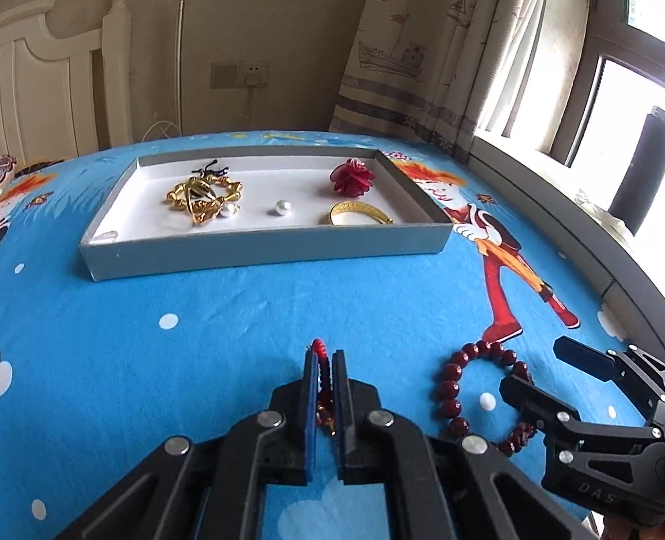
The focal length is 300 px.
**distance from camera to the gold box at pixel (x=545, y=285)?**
not in view

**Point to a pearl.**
(x=282, y=208)

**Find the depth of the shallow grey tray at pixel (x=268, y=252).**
20.4 cm

